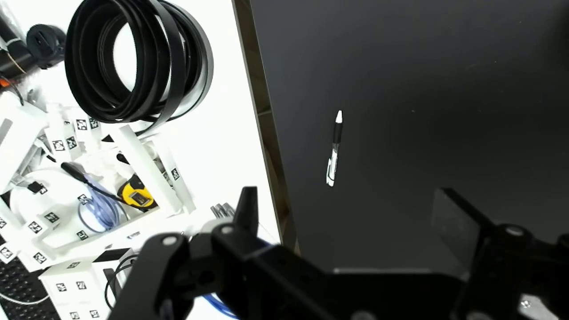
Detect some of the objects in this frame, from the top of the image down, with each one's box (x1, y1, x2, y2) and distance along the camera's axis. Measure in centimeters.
1. black rubber strip roll: [65, 0, 207, 134], 48.0 cm
2. white plastic box: [0, 92, 48, 193], 55.8 cm
3. white marker-tagged block: [68, 107, 103, 142], 58.7 cm
4. pen: [326, 110, 343, 187], 55.2 cm
5. black cable: [60, 162, 140, 210], 60.8 cm
6. yellow tape measure: [118, 174, 157, 209], 58.5 cm
7. blue cable coil: [77, 175, 128, 233], 60.8 cm
8. white marker-tagged block: [0, 201, 22, 240], 62.5 cm
9. white marker-tagged block: [23, 205, 67, 239], 57.0 cm
10. white marker-tagged block: [21, 240, 57, 268], 58.5 cm
11. white marker-tagged block: [0, 242, 21, 264], 63.5 cm
12. white plastic box: [38, 249, 133, 319], 68.4 cm

